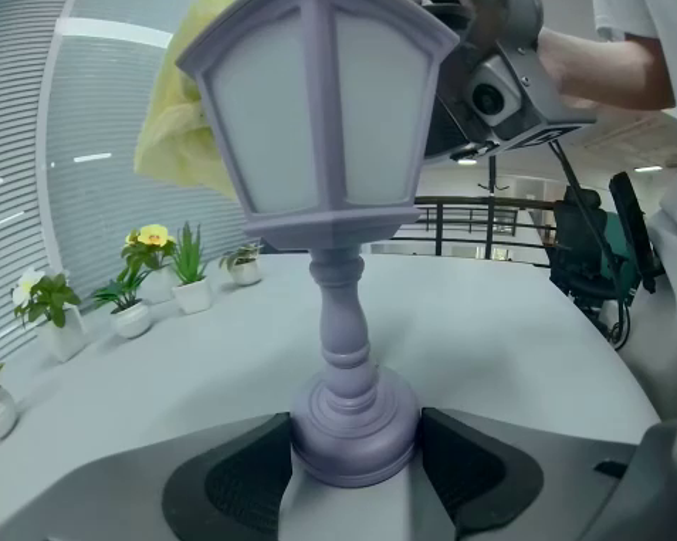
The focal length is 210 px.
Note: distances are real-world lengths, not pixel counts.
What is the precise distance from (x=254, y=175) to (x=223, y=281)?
482 millimetres

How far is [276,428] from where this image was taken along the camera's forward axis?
0.218ft

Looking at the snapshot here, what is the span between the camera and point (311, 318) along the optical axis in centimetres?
24.2

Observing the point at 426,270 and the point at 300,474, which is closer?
the point at 300,474

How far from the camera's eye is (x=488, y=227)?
5.103 feet

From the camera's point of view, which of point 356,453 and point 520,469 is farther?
point 356,453

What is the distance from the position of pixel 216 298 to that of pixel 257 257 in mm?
114

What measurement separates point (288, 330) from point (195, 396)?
112 millimetres

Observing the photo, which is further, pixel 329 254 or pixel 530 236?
pixel 530 236

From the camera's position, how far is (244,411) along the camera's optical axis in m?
0.120

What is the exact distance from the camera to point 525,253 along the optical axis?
7.176 ft

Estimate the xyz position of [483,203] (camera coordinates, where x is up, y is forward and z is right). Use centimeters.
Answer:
(61.4, 160.0, 122.1)

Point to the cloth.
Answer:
[182, 111]

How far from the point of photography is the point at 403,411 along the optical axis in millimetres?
96

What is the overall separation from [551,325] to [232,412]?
1.008ft

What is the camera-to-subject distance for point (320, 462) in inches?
2.79

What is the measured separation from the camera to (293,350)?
185mm

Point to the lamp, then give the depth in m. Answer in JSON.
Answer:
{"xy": [314, 125], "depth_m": 0.040}

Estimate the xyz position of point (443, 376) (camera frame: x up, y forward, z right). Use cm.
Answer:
(-7.5, 12.8, 7.5)
